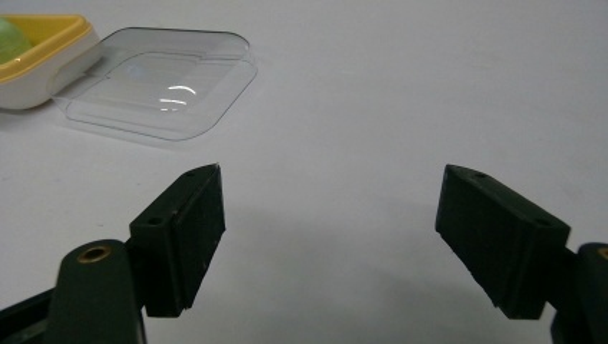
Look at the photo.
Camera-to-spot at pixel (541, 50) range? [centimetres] Close to 20.4 centimeters.
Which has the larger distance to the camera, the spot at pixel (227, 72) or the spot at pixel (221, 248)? The spot at pixel (227, 72), by depth.
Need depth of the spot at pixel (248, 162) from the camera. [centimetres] Around 16.6 centimeters.
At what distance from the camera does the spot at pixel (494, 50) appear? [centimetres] 21.1 centimeters, roughly.
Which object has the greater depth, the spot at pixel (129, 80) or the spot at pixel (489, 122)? The spot at pixel (129, 80) is further away.
